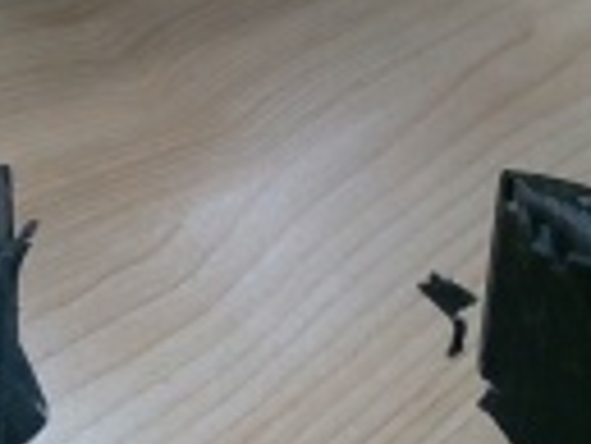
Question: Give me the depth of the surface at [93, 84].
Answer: Its depth is about 25.2 centimeters.

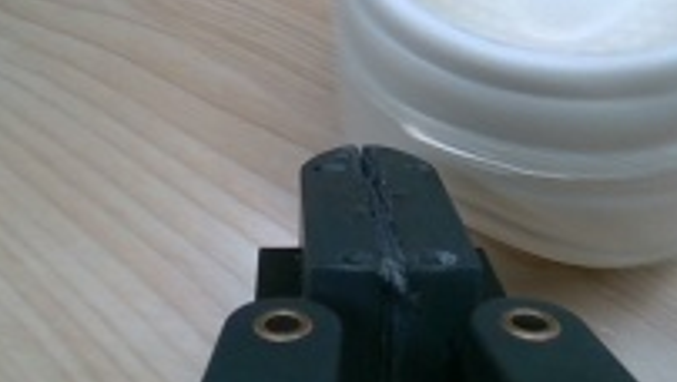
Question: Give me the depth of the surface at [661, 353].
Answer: Its depth is about 14.0 centimeters.

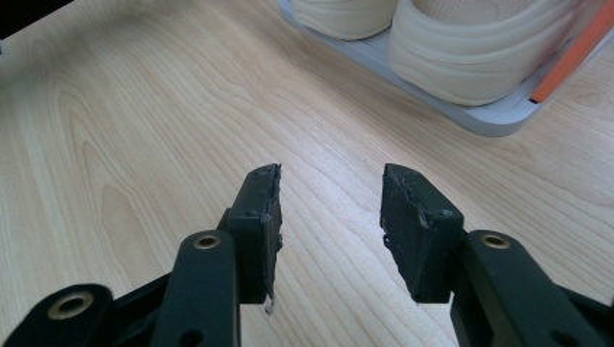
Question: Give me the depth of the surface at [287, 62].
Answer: Its depth is about 26.8 centimeters.

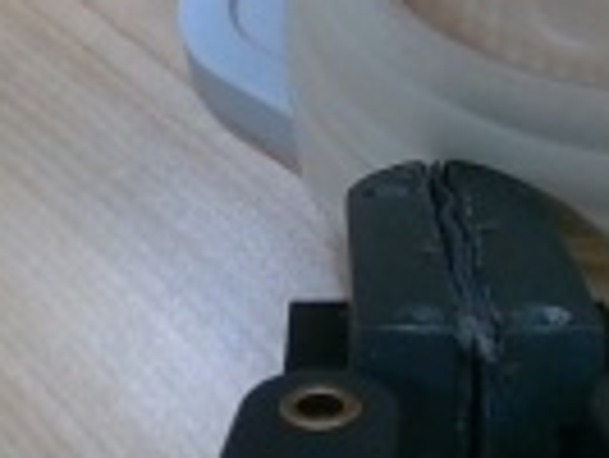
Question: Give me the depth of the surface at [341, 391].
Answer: Its depth is about 7.3 centimeters.

